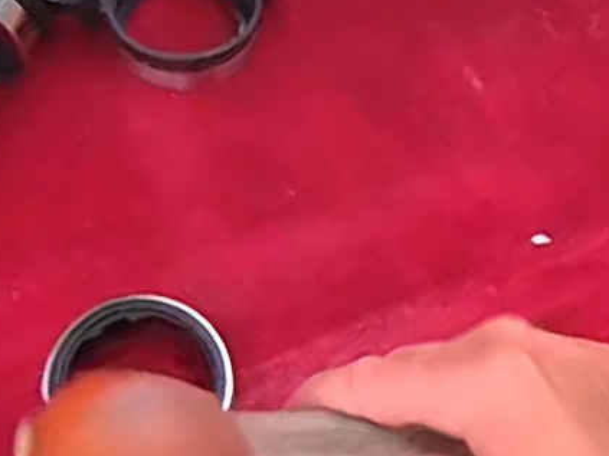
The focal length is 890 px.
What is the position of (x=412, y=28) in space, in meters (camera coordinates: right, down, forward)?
(0.053, -0.098, 0.440)

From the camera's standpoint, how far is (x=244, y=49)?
0.42 meters

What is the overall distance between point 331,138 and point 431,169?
0.154 ft

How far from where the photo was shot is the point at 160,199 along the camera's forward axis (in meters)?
0.39

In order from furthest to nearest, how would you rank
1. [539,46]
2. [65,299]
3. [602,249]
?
[539,46] → [602,249] → [65,299]

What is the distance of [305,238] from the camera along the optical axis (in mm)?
391

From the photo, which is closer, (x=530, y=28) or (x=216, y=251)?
(x=216, y=251)

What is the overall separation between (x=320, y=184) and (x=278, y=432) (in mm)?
154

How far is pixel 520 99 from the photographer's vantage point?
16.87 inches

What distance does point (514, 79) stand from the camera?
17.08 inches

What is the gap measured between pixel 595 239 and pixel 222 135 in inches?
6.82

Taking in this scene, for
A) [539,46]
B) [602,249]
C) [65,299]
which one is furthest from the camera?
[539,46]

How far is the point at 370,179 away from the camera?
0.40m

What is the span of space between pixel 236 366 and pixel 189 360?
0.069 ft

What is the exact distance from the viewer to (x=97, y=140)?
0.40 metres

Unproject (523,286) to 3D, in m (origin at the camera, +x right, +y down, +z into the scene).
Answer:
(0.093, 0.025, 0.383)

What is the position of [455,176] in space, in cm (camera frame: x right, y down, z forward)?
(6.8, -2.3, 40.3)

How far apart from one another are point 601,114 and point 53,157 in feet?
0.84

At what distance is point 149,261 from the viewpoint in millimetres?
375

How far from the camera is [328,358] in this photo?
14.32 inches

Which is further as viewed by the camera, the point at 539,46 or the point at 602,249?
the point at 539,46

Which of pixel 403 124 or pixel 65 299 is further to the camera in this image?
pixel 403 124

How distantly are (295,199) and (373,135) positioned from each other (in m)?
0.05
